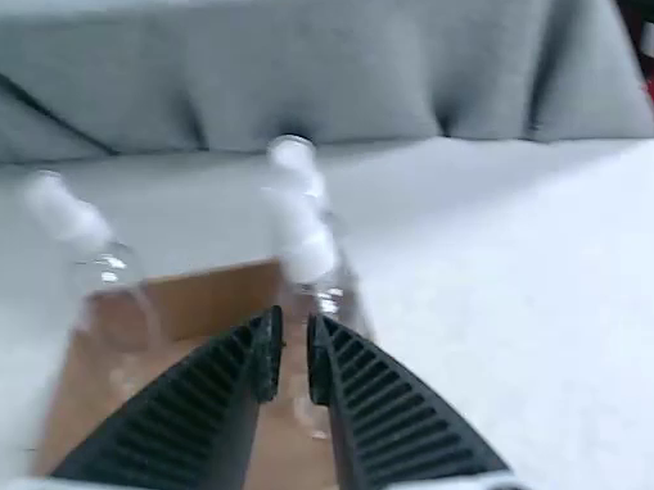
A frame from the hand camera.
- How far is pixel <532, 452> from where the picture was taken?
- approx. 28.0cm
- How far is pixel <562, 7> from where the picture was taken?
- approx. 39.0cm
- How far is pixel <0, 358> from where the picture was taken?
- approx. 35.5cm
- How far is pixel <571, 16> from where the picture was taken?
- approx. 39.5cm
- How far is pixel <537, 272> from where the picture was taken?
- approx. 36.5cm
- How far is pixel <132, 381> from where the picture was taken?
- approx. 32.8cm
